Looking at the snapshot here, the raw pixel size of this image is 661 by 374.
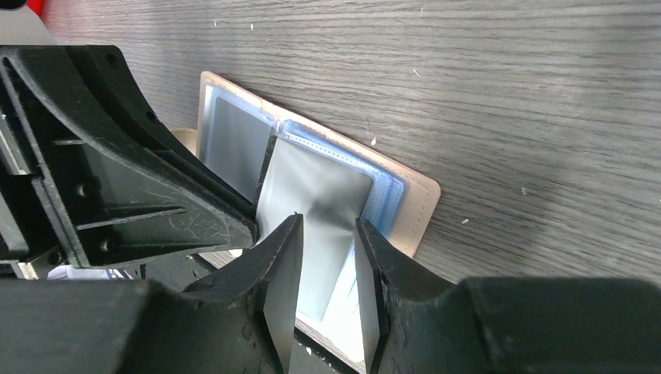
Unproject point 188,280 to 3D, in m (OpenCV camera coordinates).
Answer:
(-0.130, 0.083, 0.301)

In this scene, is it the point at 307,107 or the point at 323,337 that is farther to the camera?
the point at 323,337

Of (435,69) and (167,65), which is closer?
(435,69)

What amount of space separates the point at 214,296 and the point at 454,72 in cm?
10.4

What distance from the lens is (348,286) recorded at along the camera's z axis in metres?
0.17

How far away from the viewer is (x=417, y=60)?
0.411ft

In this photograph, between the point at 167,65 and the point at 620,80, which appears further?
the point at 167,65

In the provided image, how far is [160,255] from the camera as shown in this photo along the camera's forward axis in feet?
0.54

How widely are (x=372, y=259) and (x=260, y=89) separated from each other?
0.13m

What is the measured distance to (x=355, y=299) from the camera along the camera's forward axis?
0.557ft

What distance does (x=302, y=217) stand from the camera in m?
0.16

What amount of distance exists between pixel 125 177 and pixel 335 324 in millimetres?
130

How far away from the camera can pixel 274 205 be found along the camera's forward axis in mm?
174

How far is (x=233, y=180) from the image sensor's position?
20.5 centimetres

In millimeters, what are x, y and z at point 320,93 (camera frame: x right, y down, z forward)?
(-6, -44, 158)

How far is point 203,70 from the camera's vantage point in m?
0.21

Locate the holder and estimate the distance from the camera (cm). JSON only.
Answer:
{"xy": [417, 205], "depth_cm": 13.8}

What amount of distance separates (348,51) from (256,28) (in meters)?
0.06
